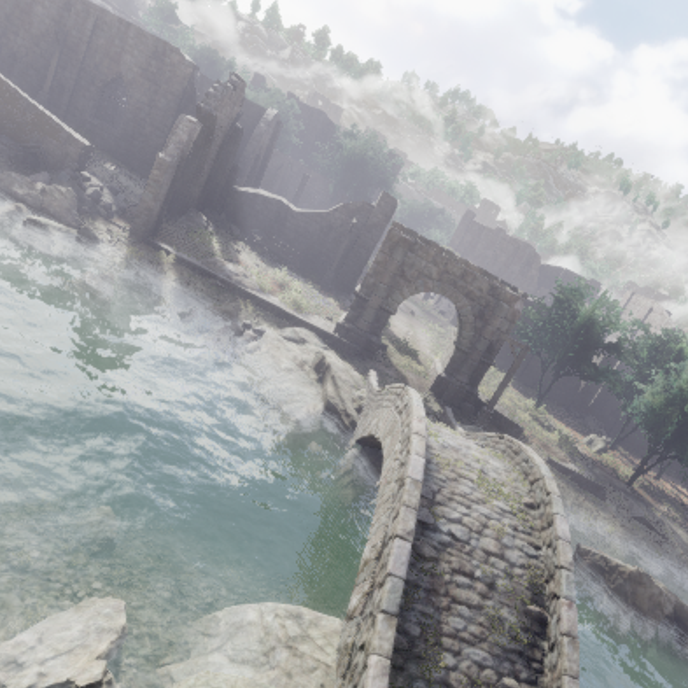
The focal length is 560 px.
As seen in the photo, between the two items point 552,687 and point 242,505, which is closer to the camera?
point 552,687

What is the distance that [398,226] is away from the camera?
2687 cm

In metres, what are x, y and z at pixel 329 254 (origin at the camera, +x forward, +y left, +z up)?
(38.15, 0.73, 5.76)

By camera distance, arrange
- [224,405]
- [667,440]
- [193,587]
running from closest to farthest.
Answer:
1. [193,587]
2. [224,405]
3. [667,440]

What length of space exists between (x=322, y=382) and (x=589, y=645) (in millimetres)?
13701

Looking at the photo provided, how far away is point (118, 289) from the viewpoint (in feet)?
77.3

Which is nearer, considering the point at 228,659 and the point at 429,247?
the point at 228,659

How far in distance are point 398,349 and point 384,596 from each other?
22628mm

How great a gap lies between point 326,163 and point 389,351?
44123 millimetres

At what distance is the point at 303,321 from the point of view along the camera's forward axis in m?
27.1

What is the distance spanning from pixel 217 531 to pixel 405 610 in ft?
19.7

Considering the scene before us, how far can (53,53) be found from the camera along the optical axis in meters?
35.7

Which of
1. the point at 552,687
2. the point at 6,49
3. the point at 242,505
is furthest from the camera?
the point at 6,49

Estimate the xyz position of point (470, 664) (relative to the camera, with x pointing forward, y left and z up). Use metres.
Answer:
(9.49, -2.30, -5.82)

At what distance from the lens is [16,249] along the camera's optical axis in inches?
865

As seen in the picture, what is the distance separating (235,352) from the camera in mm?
23272

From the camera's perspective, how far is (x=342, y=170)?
6385 cm

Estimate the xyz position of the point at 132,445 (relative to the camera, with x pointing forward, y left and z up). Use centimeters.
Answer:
(1590, 577, -287)

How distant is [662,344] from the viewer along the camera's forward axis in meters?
37.3

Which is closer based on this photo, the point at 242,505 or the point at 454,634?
the point at 454,634

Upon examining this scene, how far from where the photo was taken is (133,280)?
80.3 ft

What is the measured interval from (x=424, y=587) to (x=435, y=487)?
8.38 ft

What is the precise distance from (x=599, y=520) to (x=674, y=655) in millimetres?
7464
